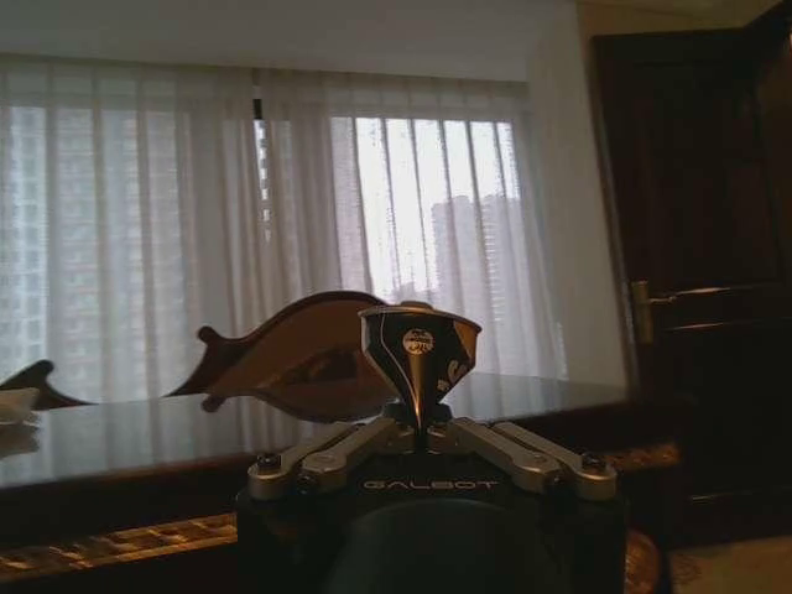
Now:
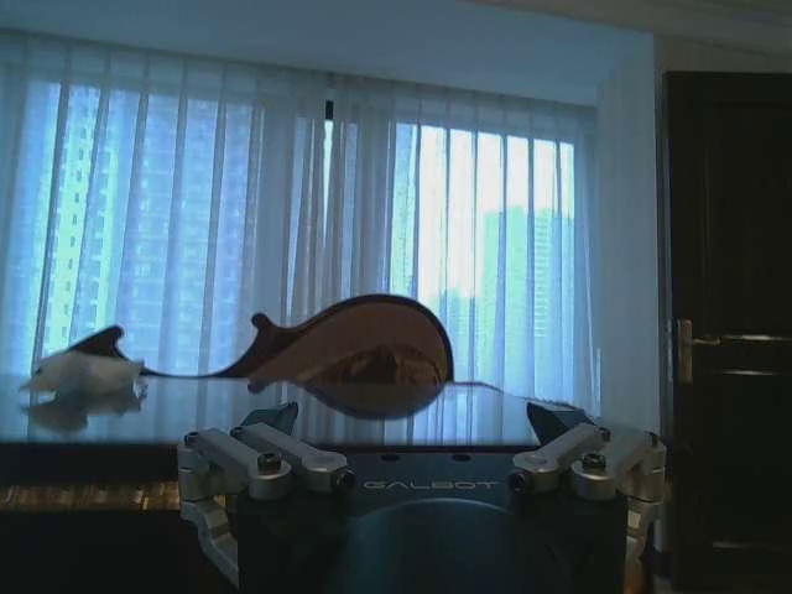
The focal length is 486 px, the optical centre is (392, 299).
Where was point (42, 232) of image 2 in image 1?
out of view
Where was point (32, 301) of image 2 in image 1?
out of view
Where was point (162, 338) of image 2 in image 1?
[105, 369]
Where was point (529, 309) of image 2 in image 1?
[486, 292]
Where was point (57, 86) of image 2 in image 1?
out of view
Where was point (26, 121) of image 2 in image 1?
out of view
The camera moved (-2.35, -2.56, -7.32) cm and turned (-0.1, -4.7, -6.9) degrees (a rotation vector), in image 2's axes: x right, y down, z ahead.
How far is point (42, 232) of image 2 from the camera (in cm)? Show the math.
In image 1: out of view, so can't triangulate
Estimated depth ≈ 219.6 cm
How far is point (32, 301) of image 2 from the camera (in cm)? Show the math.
In image 1: out of view, so can't triangulate
Estimated depth ≈ 216.1 cm
